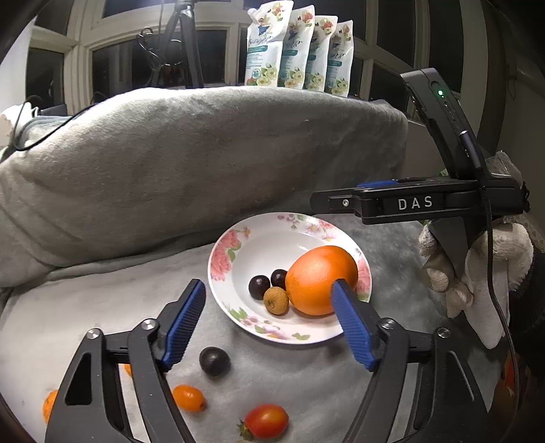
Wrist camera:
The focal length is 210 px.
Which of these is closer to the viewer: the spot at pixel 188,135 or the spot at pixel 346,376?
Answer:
spot at pixel 346,376
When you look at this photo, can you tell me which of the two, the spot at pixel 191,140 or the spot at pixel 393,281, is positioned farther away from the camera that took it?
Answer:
spot at pixel 393,281
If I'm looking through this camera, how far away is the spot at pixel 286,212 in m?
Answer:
0.287
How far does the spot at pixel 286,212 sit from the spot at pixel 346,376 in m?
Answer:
0.216
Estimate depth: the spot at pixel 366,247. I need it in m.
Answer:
0.285
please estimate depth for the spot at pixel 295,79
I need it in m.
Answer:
0.366
